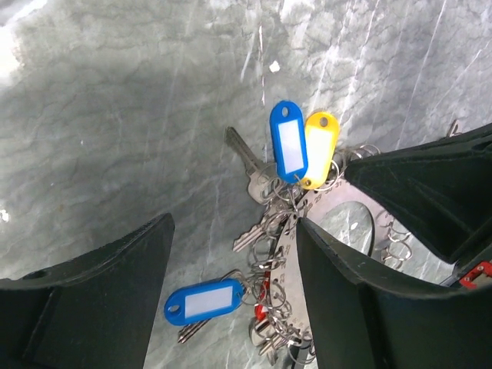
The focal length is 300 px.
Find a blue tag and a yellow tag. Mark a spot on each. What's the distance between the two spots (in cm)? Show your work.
Blue tag: pixel (286, 117), depth: about 17.4 cm
Yellow tag: pixel (321, 127), depth: about 18.8 cm
Difference in the image plane: about 2.4 cm
Depth difference = 18.8 - 17.4 = 1.4 cm
Straight-line distance = sqrt(difference in the image plane^2 + depth difference^2) = sqrt(2.4^2 + 1.4^2) = 2.8 cm
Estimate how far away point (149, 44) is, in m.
0.129
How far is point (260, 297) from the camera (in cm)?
20.2
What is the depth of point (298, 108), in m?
0.177
